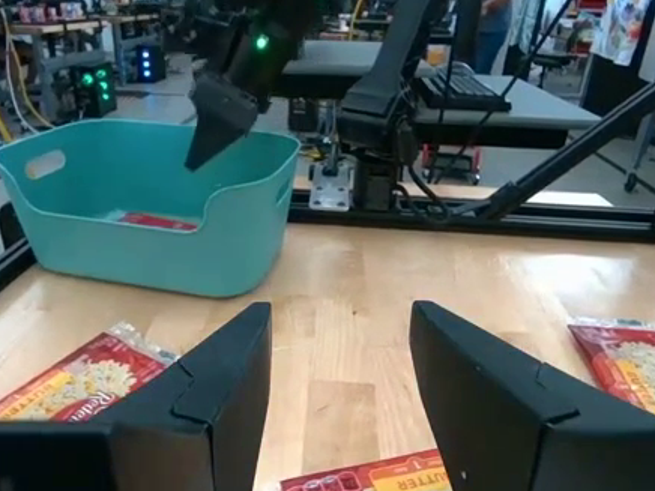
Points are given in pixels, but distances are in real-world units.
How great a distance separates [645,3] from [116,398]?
178.48 inches

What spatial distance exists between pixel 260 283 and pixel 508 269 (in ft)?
0.87

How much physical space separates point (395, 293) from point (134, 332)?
0.24 metres

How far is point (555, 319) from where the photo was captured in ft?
1.49

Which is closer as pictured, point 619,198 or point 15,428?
point 15,428

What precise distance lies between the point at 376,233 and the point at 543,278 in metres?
0.19

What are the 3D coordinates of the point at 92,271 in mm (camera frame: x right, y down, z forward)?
(-227, 25, 456)

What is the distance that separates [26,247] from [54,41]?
459.3 cm

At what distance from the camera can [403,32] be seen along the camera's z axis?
0.55 m

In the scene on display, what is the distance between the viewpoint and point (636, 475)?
0.151ft

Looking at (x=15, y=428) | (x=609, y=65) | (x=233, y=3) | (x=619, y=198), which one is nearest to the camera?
(x=15, y=428)

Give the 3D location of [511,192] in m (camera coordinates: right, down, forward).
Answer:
(0.219, -0.063, 0.596)

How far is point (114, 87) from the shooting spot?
15.095ft

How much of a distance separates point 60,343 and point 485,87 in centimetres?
95.3

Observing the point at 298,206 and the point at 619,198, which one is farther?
the point at 619,198

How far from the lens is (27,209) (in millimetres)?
431

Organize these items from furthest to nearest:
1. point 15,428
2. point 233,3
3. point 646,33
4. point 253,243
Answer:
point 646,33, point 253,243, point 233,3, point 15,428

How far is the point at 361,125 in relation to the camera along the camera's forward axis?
562 mm

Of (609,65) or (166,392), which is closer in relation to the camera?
(166,392)

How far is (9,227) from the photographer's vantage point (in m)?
0.54

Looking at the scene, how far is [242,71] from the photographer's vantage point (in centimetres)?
40.5

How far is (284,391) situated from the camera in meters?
0.35

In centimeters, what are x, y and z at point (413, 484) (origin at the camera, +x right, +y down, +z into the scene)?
(4.8, 13.3, 27.3)
